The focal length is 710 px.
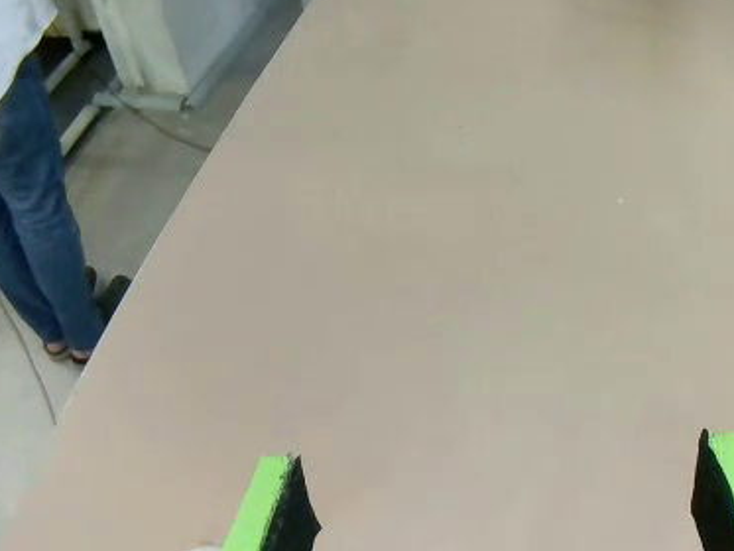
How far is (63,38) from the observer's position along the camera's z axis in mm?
2818

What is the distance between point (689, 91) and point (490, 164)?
0.903 ft

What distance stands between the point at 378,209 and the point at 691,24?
52.7 cm

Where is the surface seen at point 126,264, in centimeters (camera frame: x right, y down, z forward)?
(-67.4, -2.7, 193.0)

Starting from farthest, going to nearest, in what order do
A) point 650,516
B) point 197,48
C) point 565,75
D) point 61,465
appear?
point 197,48, point 565,75, point 61,465, point 650,516

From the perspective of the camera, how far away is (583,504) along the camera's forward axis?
48.1 cm

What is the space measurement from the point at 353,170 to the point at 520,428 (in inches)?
12.84

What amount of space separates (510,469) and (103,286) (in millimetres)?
1603

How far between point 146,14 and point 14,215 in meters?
1.13

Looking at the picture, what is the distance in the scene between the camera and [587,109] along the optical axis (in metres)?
0.75

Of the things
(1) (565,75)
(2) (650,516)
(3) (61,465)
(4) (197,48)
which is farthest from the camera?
(4) (197,48)

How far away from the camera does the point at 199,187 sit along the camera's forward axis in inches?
28.80

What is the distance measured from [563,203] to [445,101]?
0.651 ft

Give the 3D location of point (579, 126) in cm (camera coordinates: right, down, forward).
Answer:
(22.7, -16.0, 73.3)

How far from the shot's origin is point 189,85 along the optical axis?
7.687 ft

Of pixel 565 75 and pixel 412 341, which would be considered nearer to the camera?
pixel 412 341

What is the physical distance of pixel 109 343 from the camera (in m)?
0.62

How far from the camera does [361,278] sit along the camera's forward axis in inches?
25.00

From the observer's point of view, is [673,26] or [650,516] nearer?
[650,516]

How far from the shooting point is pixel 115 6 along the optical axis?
2183 millimetres

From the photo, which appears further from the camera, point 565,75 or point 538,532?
point 565,75

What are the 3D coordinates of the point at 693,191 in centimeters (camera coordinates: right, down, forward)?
(32.4, -8.2, 65.7)

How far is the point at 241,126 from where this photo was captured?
31.03 inches
